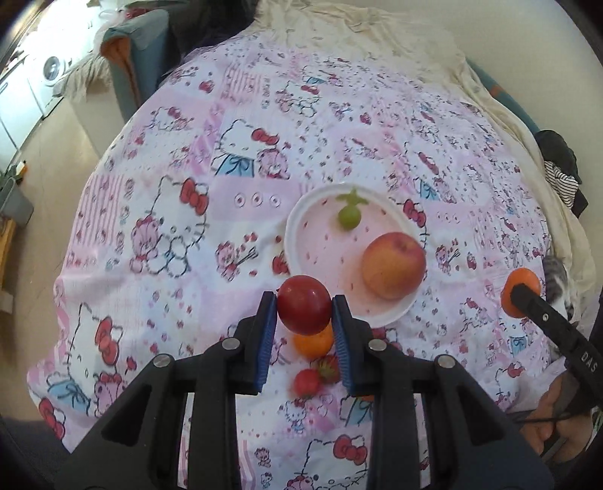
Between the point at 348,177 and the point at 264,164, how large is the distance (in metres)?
0.127

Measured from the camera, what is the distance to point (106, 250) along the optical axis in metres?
0.209

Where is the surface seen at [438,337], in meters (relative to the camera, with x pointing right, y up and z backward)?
(0.189, -0.134, -0.264)

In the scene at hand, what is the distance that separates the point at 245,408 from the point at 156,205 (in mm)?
254

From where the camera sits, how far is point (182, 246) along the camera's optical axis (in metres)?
0.248

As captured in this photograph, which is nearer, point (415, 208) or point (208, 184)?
point (208, 184)

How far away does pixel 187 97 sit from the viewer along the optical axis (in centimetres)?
30.0

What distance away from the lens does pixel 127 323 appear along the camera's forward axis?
0.178 m

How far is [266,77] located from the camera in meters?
0.415

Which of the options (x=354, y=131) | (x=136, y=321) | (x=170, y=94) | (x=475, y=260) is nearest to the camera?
(x=136, y=321)

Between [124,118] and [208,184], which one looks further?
[124,118]

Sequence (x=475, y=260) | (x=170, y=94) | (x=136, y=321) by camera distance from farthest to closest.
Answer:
(x=475, y=260) > (x=170, y=94) > (x=136, y=321)

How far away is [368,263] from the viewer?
10.31 inches

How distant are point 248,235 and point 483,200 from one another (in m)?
0.500

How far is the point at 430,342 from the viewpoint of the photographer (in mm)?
262

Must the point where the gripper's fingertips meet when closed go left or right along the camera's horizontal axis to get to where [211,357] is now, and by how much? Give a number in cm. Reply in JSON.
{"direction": "left", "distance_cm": 3.2}

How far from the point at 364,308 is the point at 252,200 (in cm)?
19.3

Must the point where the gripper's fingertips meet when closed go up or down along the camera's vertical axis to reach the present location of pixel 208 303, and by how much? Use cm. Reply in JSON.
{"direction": "down", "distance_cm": 2.9}

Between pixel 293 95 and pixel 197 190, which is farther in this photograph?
pixel 293 95

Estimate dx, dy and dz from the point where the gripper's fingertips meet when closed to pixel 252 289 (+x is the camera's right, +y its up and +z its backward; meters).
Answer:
(-0.054, -0.017, -0.111)

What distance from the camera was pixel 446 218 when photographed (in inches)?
13.89

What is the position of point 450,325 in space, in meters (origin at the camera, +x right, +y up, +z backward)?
(0.213, -0.120, -0.270)

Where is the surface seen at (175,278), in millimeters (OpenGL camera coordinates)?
(-135, -39, -217)

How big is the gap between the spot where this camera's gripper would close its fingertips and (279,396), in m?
0.141

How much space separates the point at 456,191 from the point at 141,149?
558 mm

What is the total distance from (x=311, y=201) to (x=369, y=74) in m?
0.565

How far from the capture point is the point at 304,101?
0.407 m
